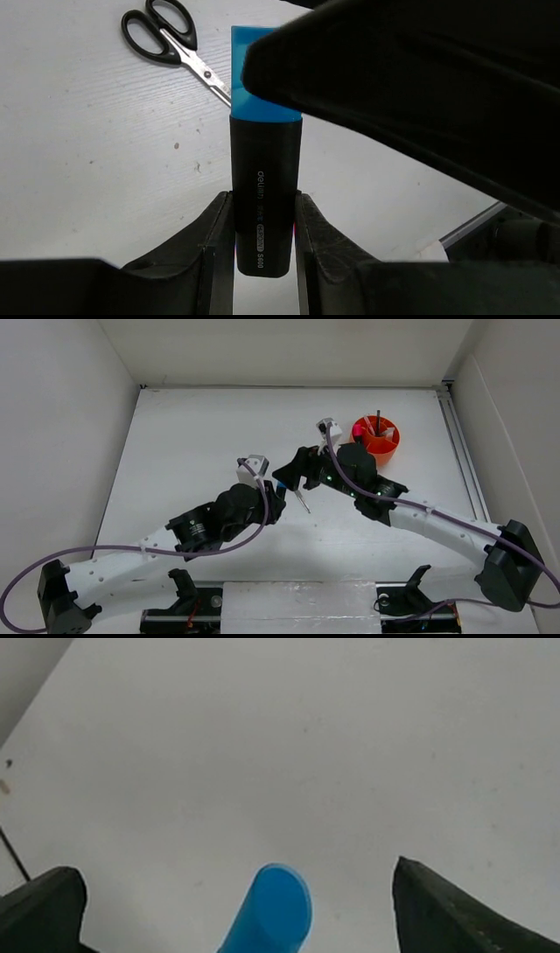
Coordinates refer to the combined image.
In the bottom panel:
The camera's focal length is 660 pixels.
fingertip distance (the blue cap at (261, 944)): 2 centimetres
